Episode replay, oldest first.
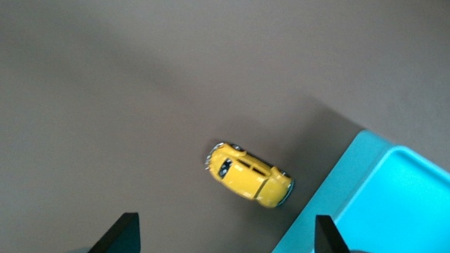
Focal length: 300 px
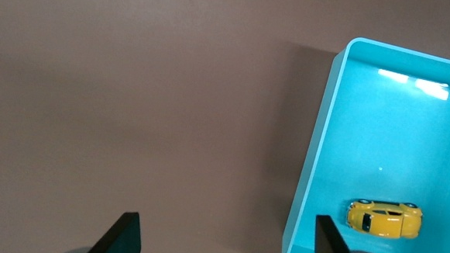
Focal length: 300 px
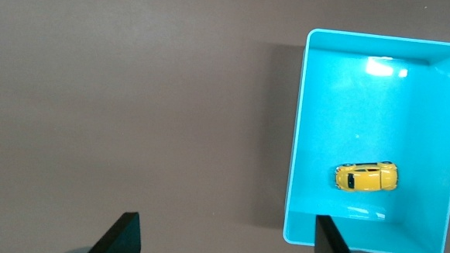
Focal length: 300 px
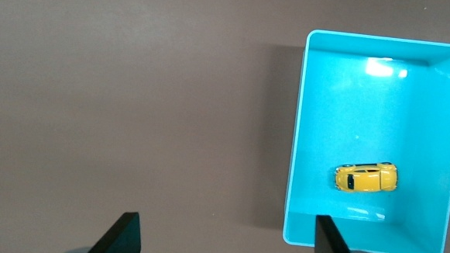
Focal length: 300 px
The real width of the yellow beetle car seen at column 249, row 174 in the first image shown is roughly 5 cm.
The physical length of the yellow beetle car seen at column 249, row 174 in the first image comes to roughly 11 cm.
